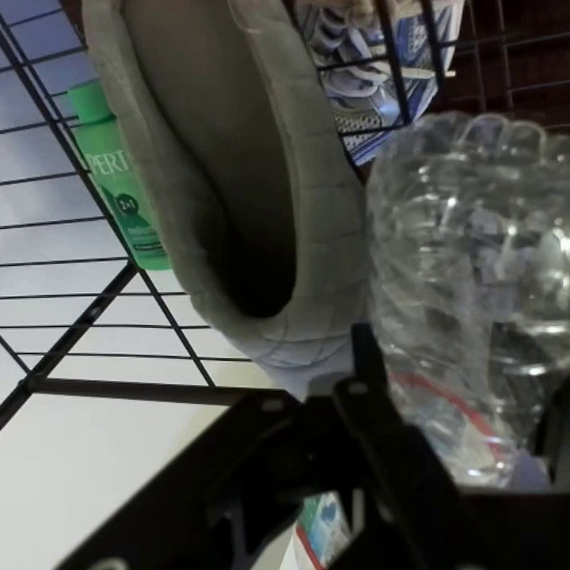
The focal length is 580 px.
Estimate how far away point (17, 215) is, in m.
0.86
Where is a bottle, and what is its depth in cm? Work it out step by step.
Pixel: (100, 143)
Opposite edges: (78, 84), (149, 269)
Size in pixels = sqrt((149 - 78)^2 + (269 - 84)^2) = 198 px
Real size: about 9.8 cm
Depth = focal length * real size / size in pixels = 580 * 9.8 / 198 = 28.7 cm
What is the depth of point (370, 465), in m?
0.10
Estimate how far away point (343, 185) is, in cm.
22.1
